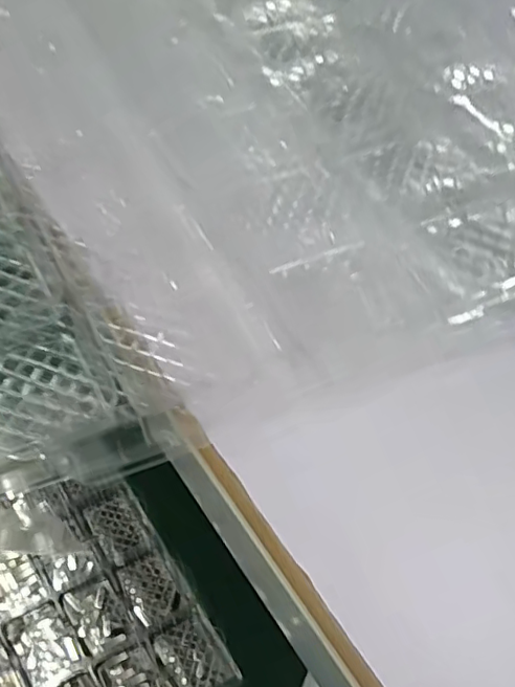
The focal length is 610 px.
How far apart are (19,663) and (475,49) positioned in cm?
68.8

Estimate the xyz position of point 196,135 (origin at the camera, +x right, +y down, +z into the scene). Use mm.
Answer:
(-41, -116, 432)

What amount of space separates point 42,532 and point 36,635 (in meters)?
0.130

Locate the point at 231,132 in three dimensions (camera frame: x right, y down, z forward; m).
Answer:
(-0.020, -0.119, 0.443)

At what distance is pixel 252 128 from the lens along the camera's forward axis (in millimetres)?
448

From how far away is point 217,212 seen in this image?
388 millimetres

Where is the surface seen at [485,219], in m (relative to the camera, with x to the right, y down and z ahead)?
(0.133, -0.061, 0.420)

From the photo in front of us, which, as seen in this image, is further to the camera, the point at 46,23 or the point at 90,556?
the point at 90,556

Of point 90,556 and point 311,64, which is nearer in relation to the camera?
point 311,64

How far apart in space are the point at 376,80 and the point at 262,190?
154 mm

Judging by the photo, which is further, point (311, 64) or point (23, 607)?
point (23, 607)

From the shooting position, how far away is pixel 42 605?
62.9 cm

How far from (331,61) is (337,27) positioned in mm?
54

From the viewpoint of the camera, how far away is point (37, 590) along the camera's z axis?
25.44 inches

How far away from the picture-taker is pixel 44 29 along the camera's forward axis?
0.464 meters

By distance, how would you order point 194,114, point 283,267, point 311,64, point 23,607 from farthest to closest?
1. point 23,607
2. point 311,64
3. point 194,114
4. point 283,267

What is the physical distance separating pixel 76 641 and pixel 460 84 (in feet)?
1.997

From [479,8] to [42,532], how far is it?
641mm

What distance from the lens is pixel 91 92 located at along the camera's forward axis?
44.6cm

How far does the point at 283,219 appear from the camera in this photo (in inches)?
15.59

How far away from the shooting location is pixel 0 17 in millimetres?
480

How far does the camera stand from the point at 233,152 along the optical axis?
16.89 inches

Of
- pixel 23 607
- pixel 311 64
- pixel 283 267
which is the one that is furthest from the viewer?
pixel 23 607
